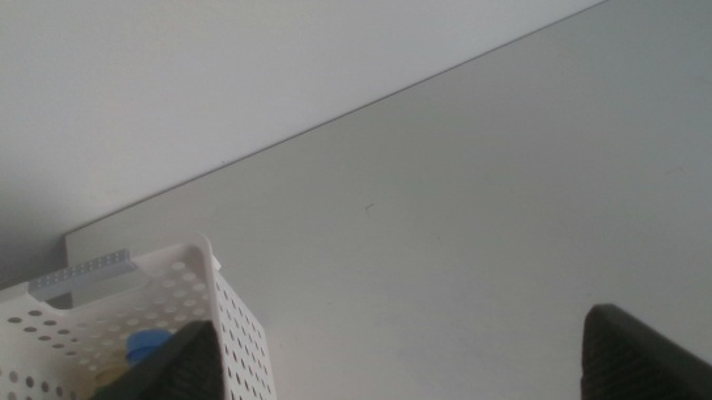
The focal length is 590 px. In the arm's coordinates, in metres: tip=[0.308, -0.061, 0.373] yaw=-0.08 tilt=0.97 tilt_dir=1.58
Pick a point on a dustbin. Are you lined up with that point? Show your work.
Dustbin: at (237, 352)
Where the gripper would land if lowered vertically: below the image
Offset right in the image ≈ -0.135 m
Offset up in the image ≈ 0.098 m
Image right, in the arm's axes = (cos(yaw), sin(yaw)) = (cos(-0.08), sin(-0.08)) = (0.997, -0.080)
Image up, in the arm's axes = (-sin(yaw), cos(yaw)) = (0.080, 0.997)
Move = offset right × image right + offset up × image up = -0.135 × (0.997, -0.080) + 0.098 × (0.080, 0.997) = (-0.127, 0.109) m
New position = tip + move = (0.308, -0.061) + (-0.127, 0.109) = (0.181, 0.048) m
Distance to move = √((-0.127)² + 0.109²) = 0.167 m
Lined up (within 0.02 m)? 0.167 ≥ 0.02, so no
